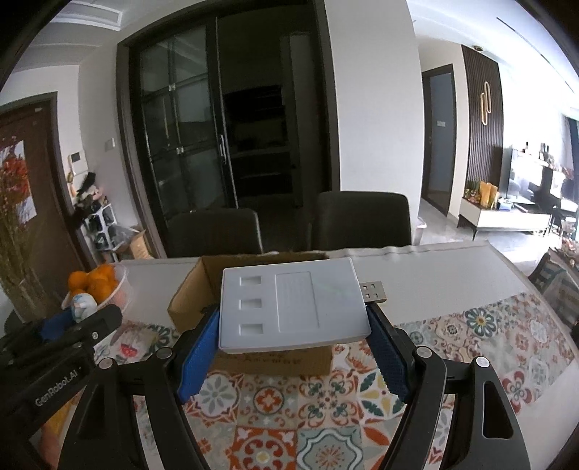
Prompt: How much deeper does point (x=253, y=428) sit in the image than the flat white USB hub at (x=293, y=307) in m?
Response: 0.14

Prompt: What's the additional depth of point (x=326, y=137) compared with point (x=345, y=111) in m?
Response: 0.27

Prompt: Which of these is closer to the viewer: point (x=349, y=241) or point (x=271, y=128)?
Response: point (x=349, y=241)

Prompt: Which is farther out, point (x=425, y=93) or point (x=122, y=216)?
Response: point (x=425, y=93)

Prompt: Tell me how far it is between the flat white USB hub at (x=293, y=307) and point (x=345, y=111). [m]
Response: 1.37

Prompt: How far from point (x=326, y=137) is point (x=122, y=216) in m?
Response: 1.79

